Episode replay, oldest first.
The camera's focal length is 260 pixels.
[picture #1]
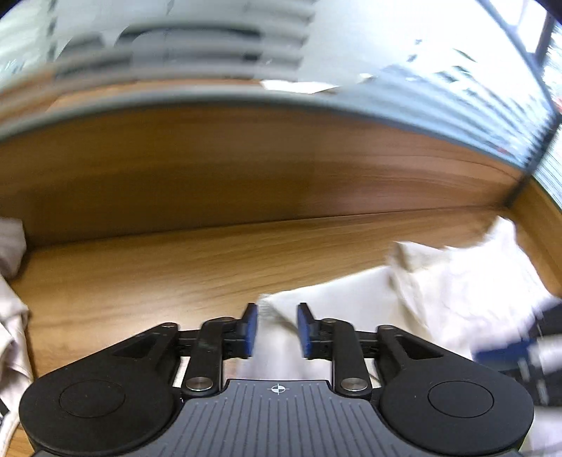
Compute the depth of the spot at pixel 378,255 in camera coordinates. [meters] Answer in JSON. {"estimate_m": 0.314}
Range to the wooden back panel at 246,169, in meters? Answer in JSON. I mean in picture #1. {"estimate_m": 0.250}
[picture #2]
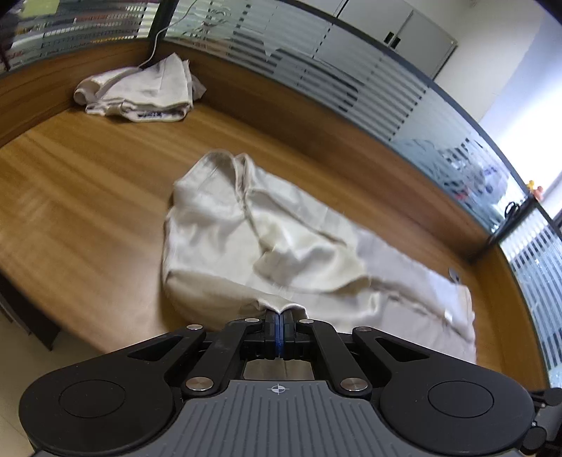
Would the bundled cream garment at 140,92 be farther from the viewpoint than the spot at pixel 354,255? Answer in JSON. {"estimate": true}
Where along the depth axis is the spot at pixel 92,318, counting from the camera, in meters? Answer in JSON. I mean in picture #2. {"estimate_m": 0.197}
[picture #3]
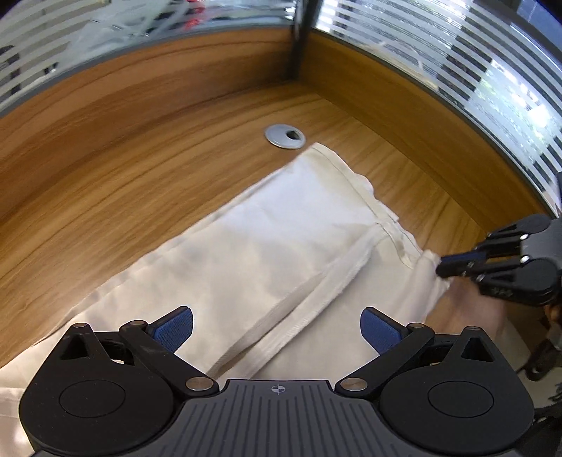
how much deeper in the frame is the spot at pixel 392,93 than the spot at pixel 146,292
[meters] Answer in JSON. {"estimate_m": 0.151}
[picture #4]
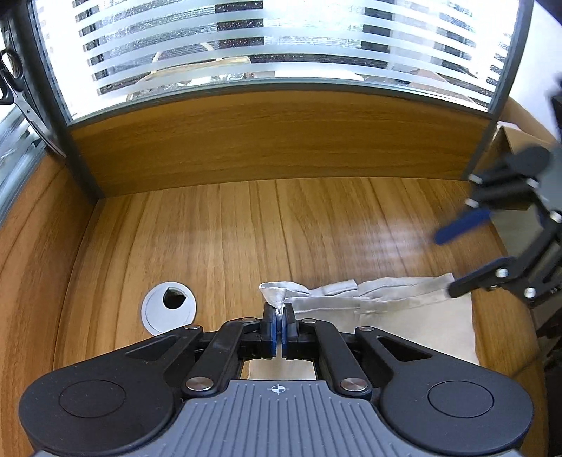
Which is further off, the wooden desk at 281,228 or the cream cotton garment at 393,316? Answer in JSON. {"estimate": "wooden desk"}
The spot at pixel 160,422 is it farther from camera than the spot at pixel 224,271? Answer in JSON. {"estimate": false}
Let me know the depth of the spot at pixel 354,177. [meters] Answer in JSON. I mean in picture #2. {"estimate_m": 0.646}
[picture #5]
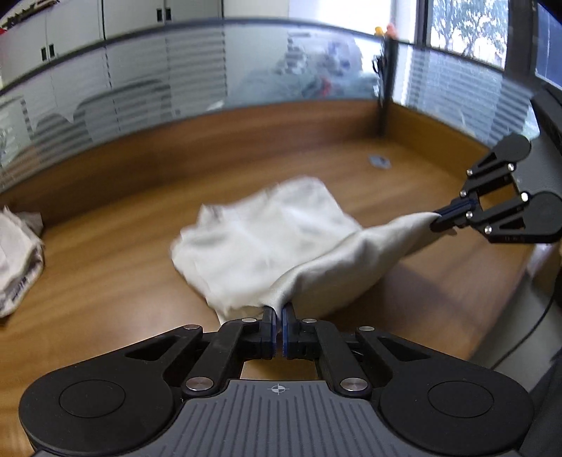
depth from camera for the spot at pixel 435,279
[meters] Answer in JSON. {"estimate_m": 0.352}
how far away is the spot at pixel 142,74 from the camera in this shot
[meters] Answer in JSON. {"estimate_m": 0.371}
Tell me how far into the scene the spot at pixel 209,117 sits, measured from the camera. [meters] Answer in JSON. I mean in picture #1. {"estimate_m": 0.198}
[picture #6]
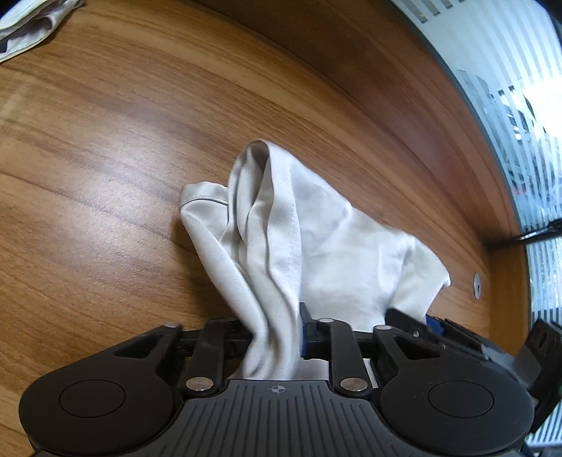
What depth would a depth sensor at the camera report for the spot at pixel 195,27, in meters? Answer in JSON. {"estimate_m": 0.180}
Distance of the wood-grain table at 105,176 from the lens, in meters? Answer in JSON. {"estimate_m": 0.125}
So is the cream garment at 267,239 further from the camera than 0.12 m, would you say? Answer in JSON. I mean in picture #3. {"estimate": true}
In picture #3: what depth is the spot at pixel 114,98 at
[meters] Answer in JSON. {"estimate_m": 0.254}
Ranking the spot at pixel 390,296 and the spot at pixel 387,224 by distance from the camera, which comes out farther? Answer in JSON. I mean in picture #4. {"estimate": "spot at pixel 387,224"}
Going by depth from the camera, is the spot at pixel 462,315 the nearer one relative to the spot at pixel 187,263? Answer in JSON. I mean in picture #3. {"estimate": false}
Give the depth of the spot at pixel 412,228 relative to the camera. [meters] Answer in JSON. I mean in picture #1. {"estimate_m": 0.370}
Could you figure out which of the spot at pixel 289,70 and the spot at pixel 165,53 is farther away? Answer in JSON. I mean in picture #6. {"estimate": "spot at pixel 289,70"}
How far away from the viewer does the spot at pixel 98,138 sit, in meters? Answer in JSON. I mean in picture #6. {"estimate_m": 0.125}
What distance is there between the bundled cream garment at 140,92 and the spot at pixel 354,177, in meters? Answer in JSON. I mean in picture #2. {"estimate_m": 0.553}
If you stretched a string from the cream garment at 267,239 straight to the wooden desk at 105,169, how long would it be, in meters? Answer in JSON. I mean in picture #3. {"estimate_m": 0.227}
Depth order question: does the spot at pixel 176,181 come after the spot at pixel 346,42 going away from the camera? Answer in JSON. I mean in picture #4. {"estimate": true}
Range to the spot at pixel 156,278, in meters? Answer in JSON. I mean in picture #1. {"estimate_m": 0.235}
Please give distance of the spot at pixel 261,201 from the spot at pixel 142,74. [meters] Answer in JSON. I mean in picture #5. {"estimate_m": 0.340}
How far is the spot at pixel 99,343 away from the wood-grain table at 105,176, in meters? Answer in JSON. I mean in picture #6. {"estimate_m": 0.092}
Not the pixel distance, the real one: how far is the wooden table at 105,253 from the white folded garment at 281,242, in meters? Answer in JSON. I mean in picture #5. {"estimate_m": 0.303}
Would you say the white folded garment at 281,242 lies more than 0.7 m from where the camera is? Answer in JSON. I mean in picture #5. {"estimate": false}
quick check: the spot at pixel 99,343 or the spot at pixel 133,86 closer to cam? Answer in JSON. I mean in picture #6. {"estimate": "spot at pixel 99,343"}
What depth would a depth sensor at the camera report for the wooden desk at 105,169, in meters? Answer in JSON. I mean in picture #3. {"estimate_m": 0.274}
